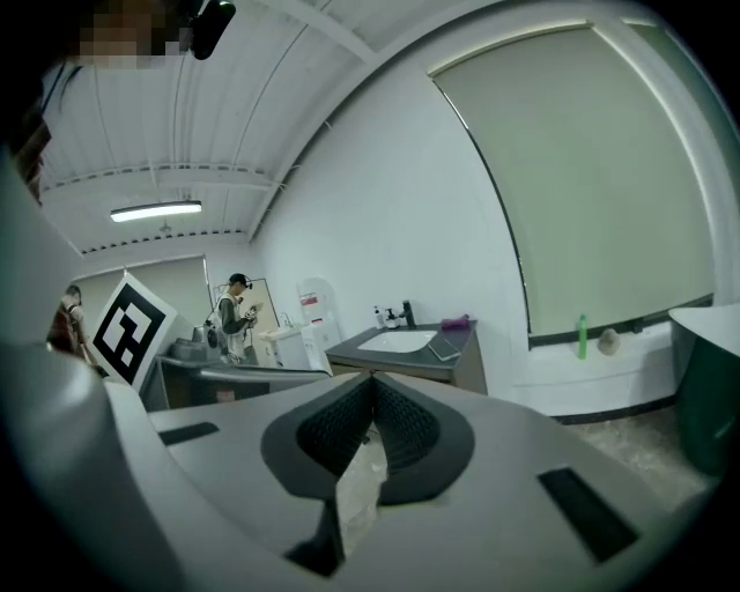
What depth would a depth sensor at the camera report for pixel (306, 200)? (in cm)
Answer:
The camera sees pixel (306, 200) at a depth of 178 centimeters.
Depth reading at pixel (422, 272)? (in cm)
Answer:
In camera coordinates, pixel (422, 272) has a depth of 108 centimeters.
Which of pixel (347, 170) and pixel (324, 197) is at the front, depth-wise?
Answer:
Of pixel (347, 170) and pixel (324, 197), the camera is closer to pixel (347, 170).
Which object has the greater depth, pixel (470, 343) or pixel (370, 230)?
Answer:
Of pixel (470, 343) and pixel (370, 230), the one sitting further away is pixel (370, 230).
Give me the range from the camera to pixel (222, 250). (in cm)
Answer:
The camera depth at pixel (222, 250) is 302 centimeters.
